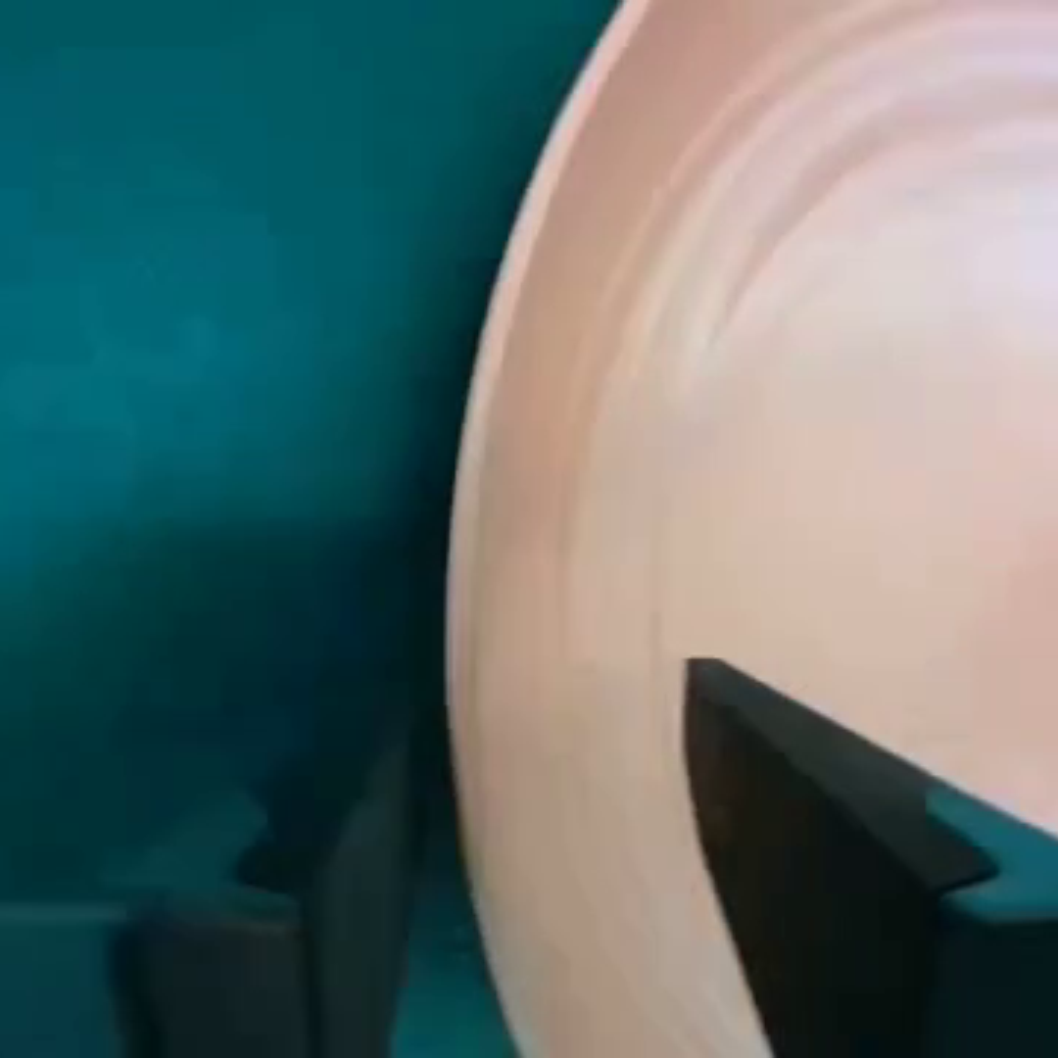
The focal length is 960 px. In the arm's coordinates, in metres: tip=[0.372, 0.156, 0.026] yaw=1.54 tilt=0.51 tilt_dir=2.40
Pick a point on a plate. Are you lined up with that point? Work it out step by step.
Plate: pixel (927, 442)
Going straight down, the gripper lands at: (548, 702)
Error right in the picture: about 0.063 m
Error up in the picture: about 0.034 m
Picture right, in the arm's axes = (cos(yaw), sin(yaw)) = (cos(1.54), sin(1.54)) = (0.031, 1.000)
Picture up, in the arm's axes = (-sin(yaw), cos(yaw)) = (-1.000, 0.031)
Move = error right * picture right + error up * picture up = 0.063 * (0.031, 1.000) + 0.034 * (-1.000, 0.031) = (-0.032, 0.064) m
Goal = tip + move = (0.372, 0.156) + (-0.032, 0.064) = (0.340, 0.220) m
Distance to move = sqrt((-0.032)^2 + 0.064^2) = 0.072 m
Lined up (within 0.02 m)? 0.072 >= 0.02, so no
